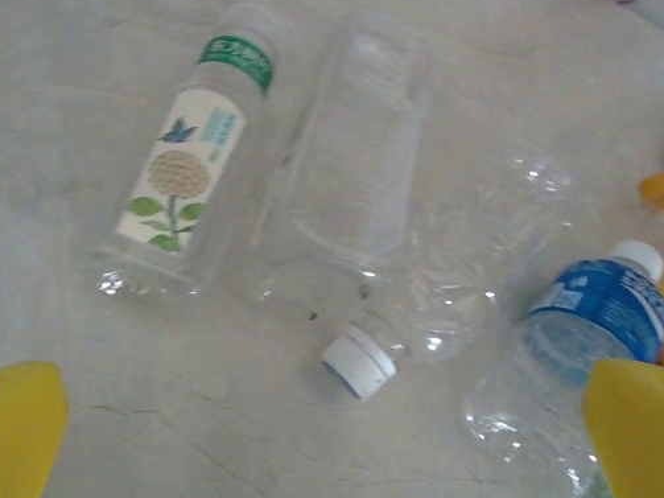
From the jaws, the flower-labelled bottle at (189, 185) is off to the left as seen in the photo.
Horizontal side of the blue-labelled bottle at (585, 317) where the fingertips appear: left
The blue-labelled bottle at (585, 317) is the target; the vertical direction the flower-labelled bottle at (189, 185) needs to travel in the image is down.
